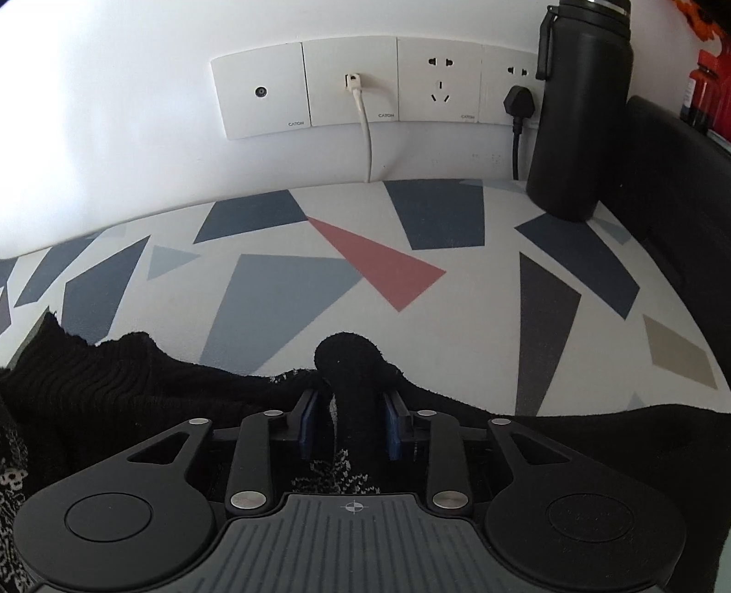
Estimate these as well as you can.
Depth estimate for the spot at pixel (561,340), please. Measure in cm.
21.0 cm
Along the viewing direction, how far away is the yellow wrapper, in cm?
Not in frame
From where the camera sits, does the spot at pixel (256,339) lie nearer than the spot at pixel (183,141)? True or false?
True
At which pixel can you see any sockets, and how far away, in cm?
(366,86), 29.5 cm
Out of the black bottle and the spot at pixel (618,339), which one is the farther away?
The black bottle
